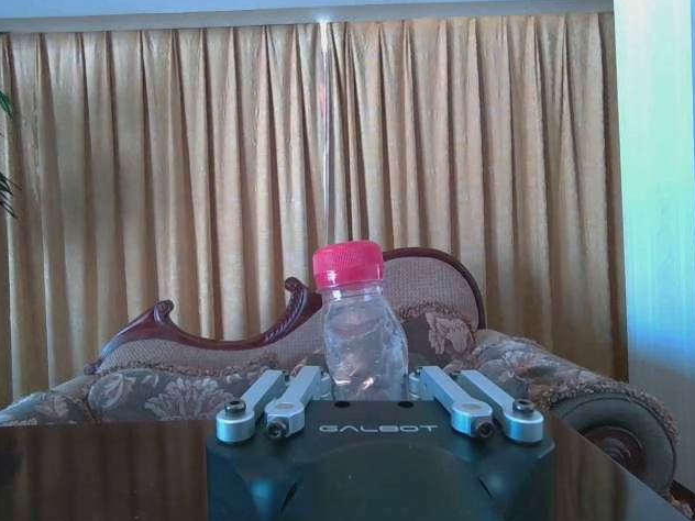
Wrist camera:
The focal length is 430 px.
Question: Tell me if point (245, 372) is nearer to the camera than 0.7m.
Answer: Nope

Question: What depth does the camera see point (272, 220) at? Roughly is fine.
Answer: About 2.4m

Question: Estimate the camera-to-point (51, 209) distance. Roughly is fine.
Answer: About 2.4m

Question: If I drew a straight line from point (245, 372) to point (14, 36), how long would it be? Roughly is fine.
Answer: About 2.3m

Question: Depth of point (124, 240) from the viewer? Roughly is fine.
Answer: About 2.4m

